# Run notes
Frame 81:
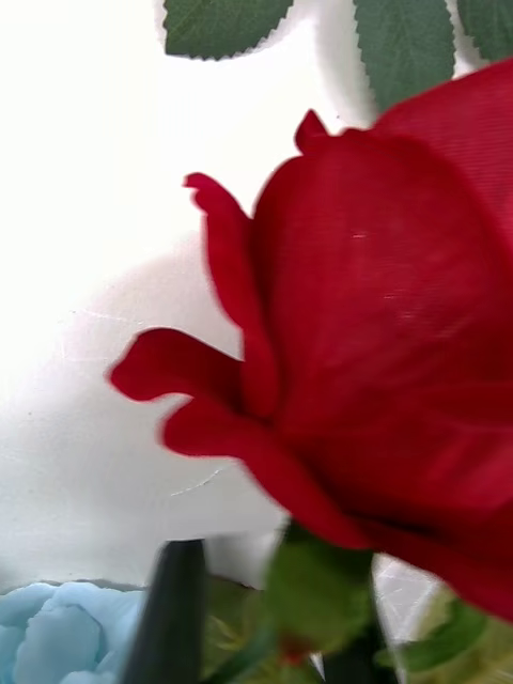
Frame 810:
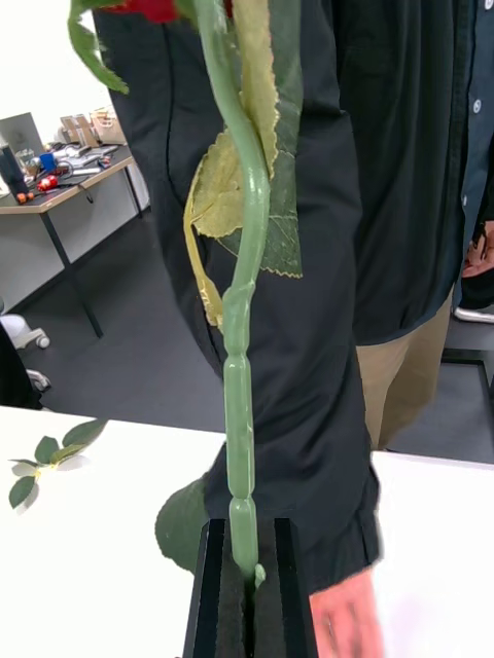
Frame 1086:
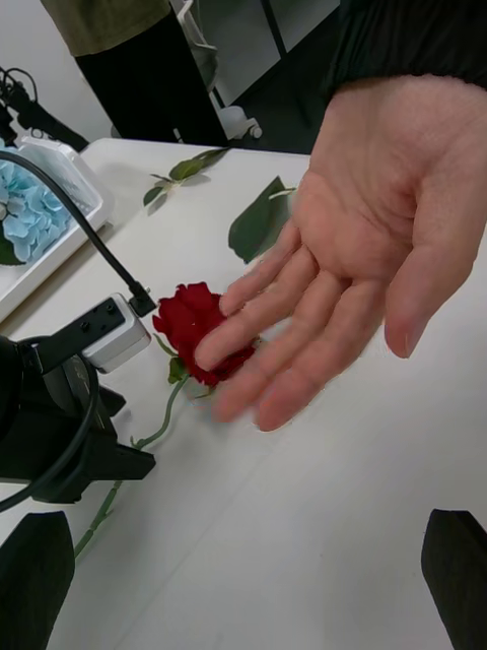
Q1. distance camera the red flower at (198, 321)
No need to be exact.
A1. 30 centimetres

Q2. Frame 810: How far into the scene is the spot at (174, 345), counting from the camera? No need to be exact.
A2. 195 centimetres

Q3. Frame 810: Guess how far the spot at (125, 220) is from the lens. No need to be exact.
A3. 331 centimetres

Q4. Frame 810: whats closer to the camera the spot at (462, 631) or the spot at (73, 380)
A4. the spot at (462, 631)

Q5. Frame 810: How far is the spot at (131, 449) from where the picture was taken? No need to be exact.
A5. 54 centimetres

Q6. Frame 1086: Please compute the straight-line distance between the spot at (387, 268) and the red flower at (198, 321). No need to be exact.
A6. 16 centimetres

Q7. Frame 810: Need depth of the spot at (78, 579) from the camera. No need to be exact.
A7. 41 centimetres

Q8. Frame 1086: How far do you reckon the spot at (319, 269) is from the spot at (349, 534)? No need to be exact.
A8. 16 centimetres

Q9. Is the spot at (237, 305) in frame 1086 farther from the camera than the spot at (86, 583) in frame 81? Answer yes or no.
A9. yes

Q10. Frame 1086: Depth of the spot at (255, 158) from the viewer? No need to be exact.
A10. 55 centimetres

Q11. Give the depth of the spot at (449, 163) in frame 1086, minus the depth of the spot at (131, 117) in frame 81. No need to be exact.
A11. 3 centimetres

